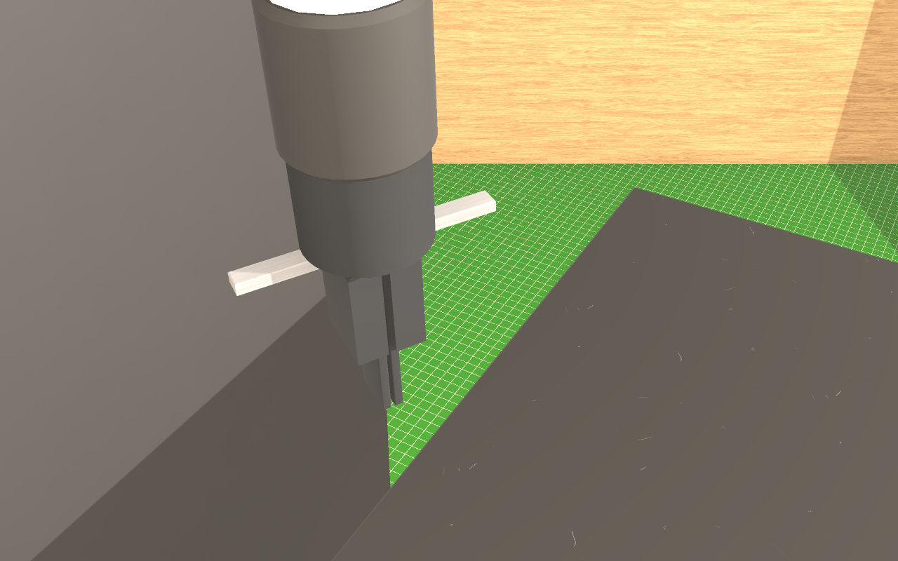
### how far between the spot at pixel [339, 281] and the spot at pixel [285, 139]
[cm] Round it.
~7 cm

### The spot at pixel [285, 139] — depth? [cm] Round it.
~34 cm

### I'd like to know which is nearer the camera: the spot at pixel [347, 343] or the spot at pixel [341, 47].
the spot at pixel [341, 47]

### Of the spot at pixel [438, 145] and the spot at pixel [3, 320], which lies nearer to the camera?
the spot at pixel [3, 320]

### What's the z-distance of the spot at pixel [388, 228] from the camera? [cm] Round it.
~35 cm

### I need the actual distance from the spot at pixel [347, 343] to the spot at pixel [438, 145], not the on-screen one. [cm] Round it.
~224 cm

### For the log: distance between the spot at pixel [3, 320] and the spot at pixel [341, 47]? [cm] Round it.
~52 cm

